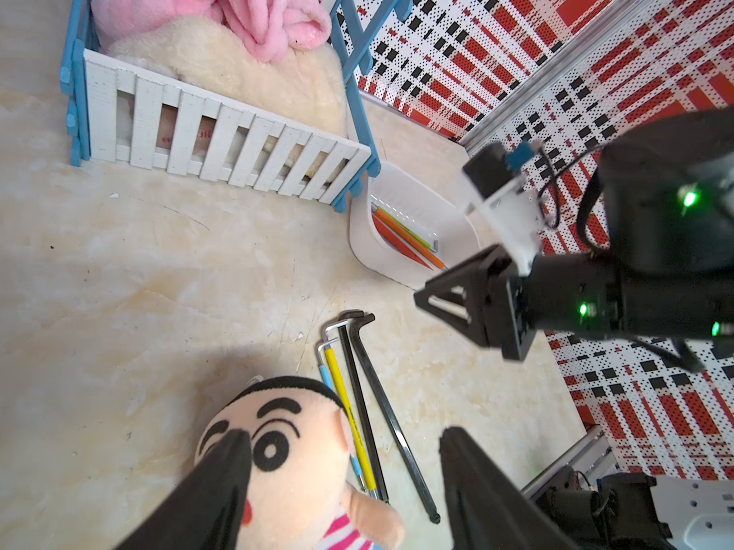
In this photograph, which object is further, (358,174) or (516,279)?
(358,174)

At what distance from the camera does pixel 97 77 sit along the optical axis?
0.216m

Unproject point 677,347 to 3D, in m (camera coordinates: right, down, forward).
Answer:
(0.186, 0.041, 0.204)

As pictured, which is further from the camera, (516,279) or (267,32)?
(267,32)

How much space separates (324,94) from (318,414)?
0.361 metres

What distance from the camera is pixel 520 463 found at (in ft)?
1.653

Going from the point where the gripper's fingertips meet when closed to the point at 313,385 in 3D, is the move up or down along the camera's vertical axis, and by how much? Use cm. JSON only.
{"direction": "down", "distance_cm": 2.9}

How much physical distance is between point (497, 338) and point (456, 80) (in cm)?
73.9

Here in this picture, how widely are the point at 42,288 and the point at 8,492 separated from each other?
0.127 meters

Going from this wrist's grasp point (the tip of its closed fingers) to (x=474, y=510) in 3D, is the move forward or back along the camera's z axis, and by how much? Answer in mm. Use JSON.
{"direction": "back", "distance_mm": 19}

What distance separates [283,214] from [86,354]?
0.797ft

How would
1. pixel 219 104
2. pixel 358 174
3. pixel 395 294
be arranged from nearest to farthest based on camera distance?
pixel 219 104 < pixel 358 174 < pixel 395 294

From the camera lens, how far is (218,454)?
3.02 inches

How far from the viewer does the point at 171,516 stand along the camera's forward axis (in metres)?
0.058

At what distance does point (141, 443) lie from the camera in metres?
0.220

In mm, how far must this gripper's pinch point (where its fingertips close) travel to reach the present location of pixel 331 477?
131

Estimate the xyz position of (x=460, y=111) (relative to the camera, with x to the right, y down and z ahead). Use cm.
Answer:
(25.3, -42.2, 87.0)

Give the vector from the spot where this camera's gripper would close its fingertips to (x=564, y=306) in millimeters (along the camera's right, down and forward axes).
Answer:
(145, -29, 134)

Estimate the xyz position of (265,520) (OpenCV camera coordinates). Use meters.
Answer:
(-0.061, 0.137, 0.180)

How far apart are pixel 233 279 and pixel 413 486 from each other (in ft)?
0.976

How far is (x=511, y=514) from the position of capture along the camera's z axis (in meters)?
0.065

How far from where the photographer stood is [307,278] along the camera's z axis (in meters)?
0.378

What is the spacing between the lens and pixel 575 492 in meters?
0.458

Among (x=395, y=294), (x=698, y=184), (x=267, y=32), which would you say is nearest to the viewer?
(x=698, y=184)

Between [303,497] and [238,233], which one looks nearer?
[303,497]

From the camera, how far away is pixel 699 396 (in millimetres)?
632

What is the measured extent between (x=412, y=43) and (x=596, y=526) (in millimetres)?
823
